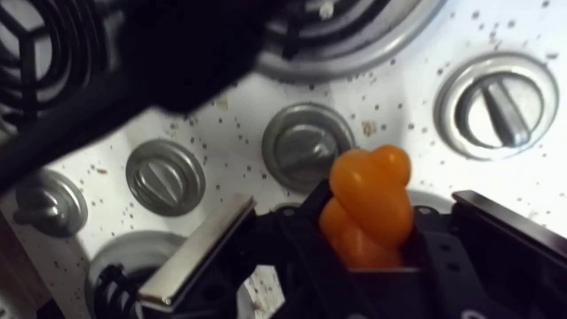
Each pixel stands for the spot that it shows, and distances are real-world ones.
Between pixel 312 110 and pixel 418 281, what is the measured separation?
11.7 cm

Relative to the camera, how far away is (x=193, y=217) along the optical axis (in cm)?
23.1

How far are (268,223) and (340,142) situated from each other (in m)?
0.086

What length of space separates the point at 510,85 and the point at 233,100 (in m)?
0.144

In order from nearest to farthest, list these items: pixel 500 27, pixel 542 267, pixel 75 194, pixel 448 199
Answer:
pixel 542 267, pixel 500 27, pixel 448 199, pixel 75 194

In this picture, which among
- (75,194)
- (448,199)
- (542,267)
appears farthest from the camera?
(75,194)

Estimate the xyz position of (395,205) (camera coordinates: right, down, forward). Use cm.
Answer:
(3.8, 1.5, 10.9)

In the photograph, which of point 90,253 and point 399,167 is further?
point 90,253

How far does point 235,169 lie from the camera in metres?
0.211

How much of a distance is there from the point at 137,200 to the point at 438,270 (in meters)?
0.204

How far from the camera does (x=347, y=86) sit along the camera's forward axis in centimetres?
17.8

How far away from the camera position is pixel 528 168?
17.5 cm

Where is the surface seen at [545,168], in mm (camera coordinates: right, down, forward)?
(139, 4, 173)

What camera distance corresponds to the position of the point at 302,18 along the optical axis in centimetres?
16.0

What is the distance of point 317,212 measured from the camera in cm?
13.0

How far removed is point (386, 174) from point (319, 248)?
1.51 inches

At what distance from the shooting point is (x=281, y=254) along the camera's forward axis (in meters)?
0.109

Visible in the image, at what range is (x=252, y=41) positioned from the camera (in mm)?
170

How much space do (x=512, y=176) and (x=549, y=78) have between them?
5.3cm

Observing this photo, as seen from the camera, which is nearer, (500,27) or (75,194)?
(500,27)

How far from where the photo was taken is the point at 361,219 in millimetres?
109

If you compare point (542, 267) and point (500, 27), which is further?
point (500, 27)

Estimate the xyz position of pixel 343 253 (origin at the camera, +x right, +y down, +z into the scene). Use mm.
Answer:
(18, 27, 96)
